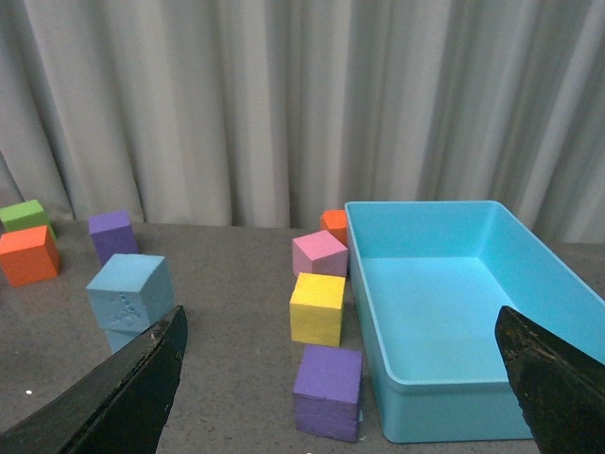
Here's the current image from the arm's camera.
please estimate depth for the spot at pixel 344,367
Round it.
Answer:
roughly 36cm
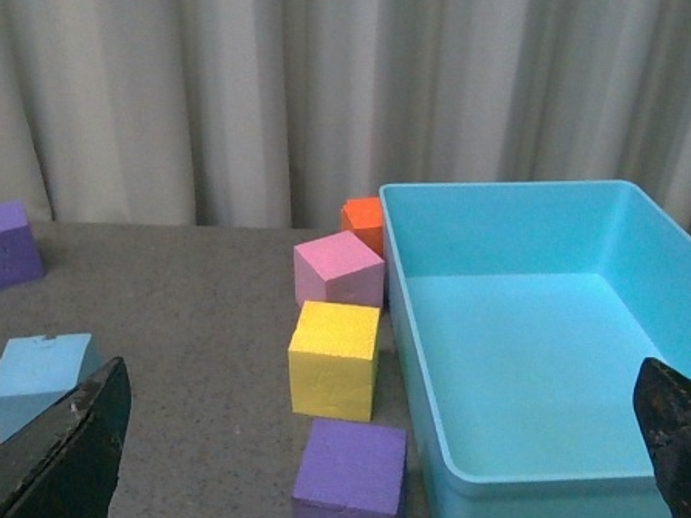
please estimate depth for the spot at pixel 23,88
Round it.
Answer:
roughly 63cm
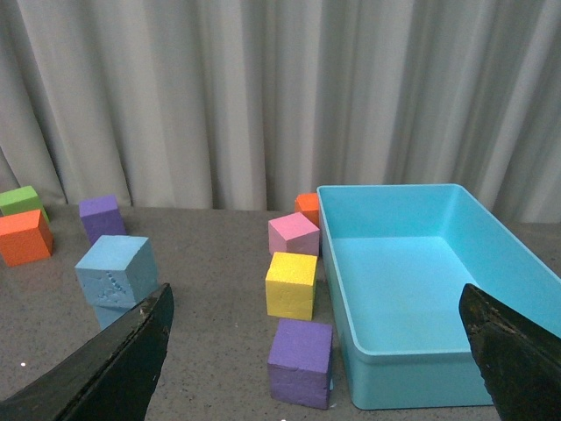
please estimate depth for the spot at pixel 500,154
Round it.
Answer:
roughly 61cm
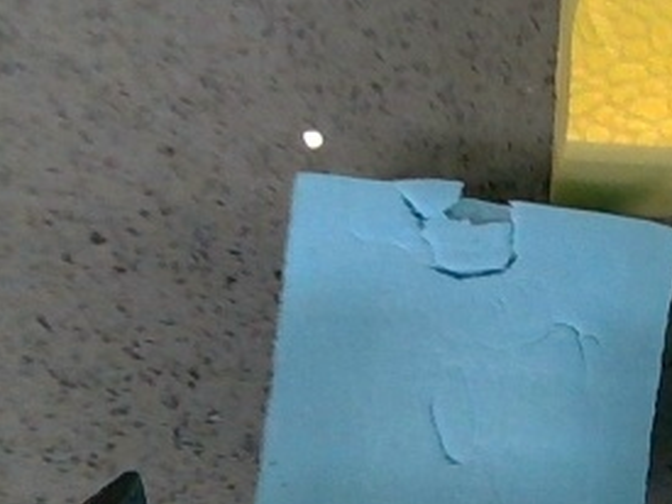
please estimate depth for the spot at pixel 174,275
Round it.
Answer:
roughly 21cm
